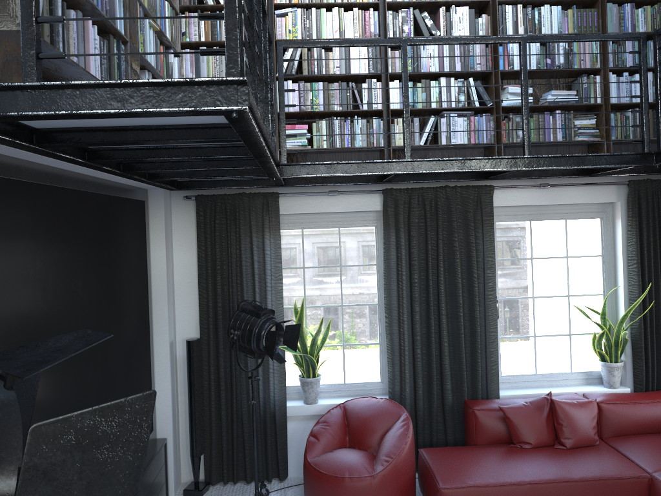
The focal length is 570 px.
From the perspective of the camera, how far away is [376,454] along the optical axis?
4.24 metres

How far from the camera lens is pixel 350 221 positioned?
4946 mm

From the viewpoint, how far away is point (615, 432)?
450 cm

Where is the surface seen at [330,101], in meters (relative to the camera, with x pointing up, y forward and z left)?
(0.99, 4.57, 0.00)

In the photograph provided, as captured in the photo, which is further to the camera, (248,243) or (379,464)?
(248,243)

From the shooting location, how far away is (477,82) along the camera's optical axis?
4613mm

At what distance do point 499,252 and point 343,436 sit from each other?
2071 mm

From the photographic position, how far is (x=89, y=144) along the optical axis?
88.4 inches

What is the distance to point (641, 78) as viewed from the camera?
13.1 ft

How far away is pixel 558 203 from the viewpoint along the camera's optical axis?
16.1 feet

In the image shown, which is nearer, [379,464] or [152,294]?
[379,464]

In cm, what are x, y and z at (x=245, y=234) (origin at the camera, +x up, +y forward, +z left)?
(-8, 468, 69)

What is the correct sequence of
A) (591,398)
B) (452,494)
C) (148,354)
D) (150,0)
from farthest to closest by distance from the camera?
(591,398) > (148,354) > (452,494) > (150,0)

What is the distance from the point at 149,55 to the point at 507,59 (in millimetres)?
2893

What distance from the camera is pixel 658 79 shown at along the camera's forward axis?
3.93 meters

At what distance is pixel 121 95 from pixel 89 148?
1229 mm

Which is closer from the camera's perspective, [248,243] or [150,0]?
[150,0]

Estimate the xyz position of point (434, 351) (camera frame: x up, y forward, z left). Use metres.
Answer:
(-1.04, 4.73, -0.86)

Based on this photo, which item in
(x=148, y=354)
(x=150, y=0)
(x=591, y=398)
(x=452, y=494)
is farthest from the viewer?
(x=591, y=398)

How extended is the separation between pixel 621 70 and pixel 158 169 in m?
3.78

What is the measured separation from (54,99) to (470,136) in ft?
11.7

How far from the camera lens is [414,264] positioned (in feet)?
15.5

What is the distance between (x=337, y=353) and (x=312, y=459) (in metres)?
1.02
